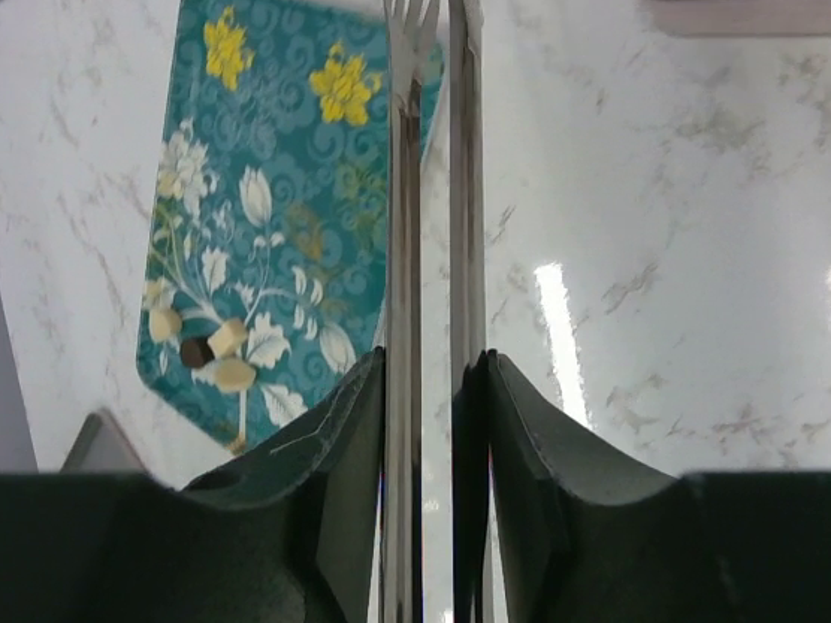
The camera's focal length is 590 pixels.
How deep is the teal flowered tray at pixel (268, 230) relative to the fingertips, in the gripper's pointing direction? A rough figure will do. Spell it out.
Answer:
Two hundred fifty-seven millimetres
How should I move, left or right, to get my gripper in line with the teal flowered tray?
Answer:
Left
